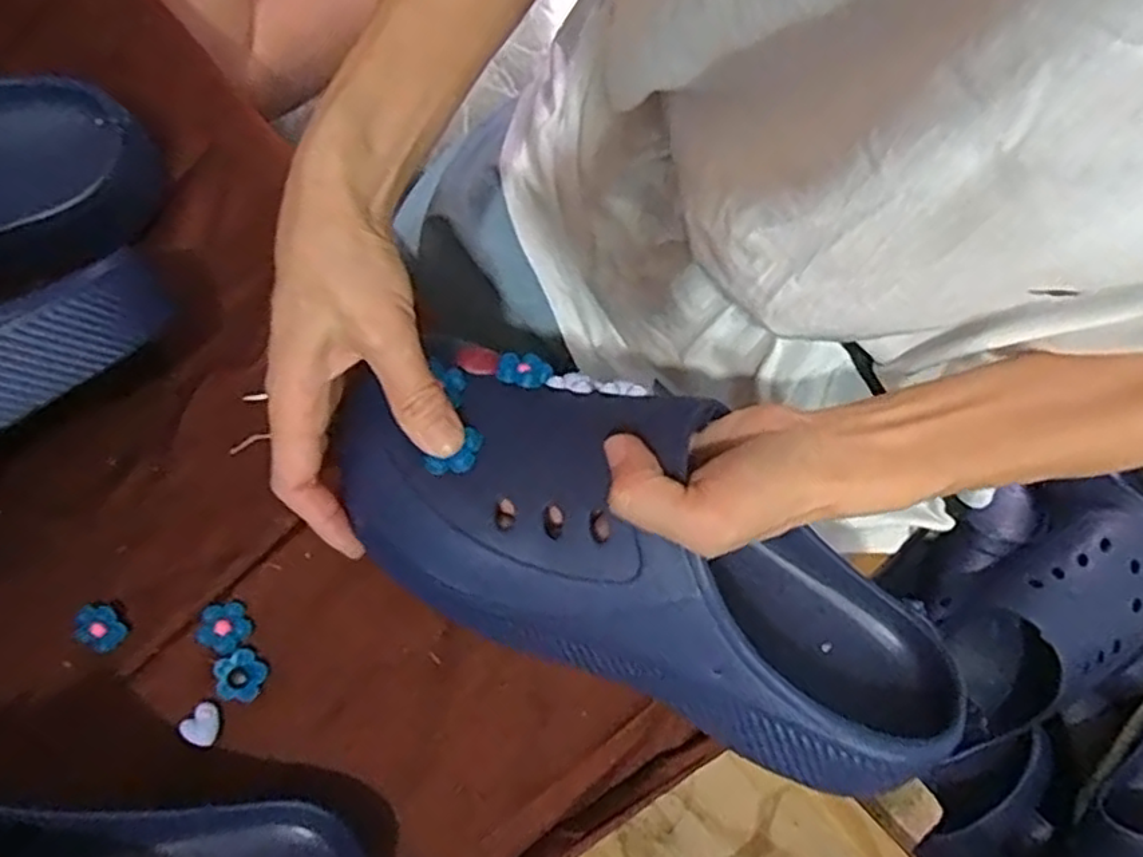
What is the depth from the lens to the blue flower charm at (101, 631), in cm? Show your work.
Opposite edges: (73, 628), (129, 628)
Physical size parallel to the image plane ≈ 2.8 cm
Size in the image = 129 - 73 = 56 px
Focal length ≈ 800 px
Distance = focal length * physical size / size in the image = 800 * 2.8 / 56 = 40.0 cm
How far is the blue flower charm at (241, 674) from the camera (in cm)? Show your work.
Opposite edges: (212, 672), (269, 672)
Physical size parallel to the image plane ≈ 2.9 cm
Size in the image = 269 - 212 = 57 px
Distance = focal length * physical size / size in the image = 800 * 2.9 / 57 = 40.7 cm
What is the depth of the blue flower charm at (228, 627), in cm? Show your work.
Opposite edges: (196, 628), (253, 628)
Physical size parallel to the image plane ≈ 2.9 cm
Size in the image = 253 - 196 = 57 px
Distance = focal length * physical size / size in the image = 800 * 2.9 / 57 = 40.7 cm
